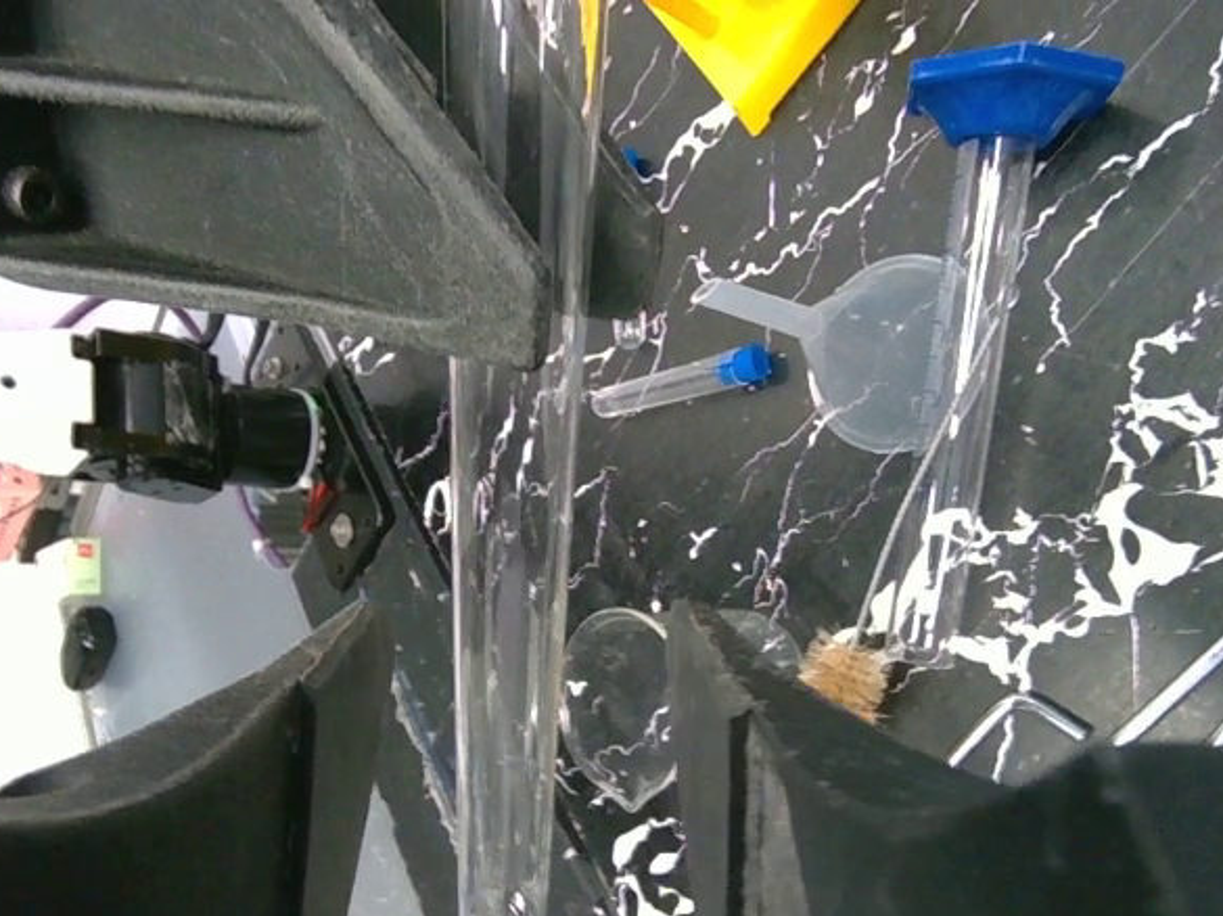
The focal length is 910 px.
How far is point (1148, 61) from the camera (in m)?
0.244
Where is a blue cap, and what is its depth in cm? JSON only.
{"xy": [1023, 88], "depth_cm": 22.8}
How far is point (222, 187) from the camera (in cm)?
11.3
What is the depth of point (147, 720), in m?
0.784
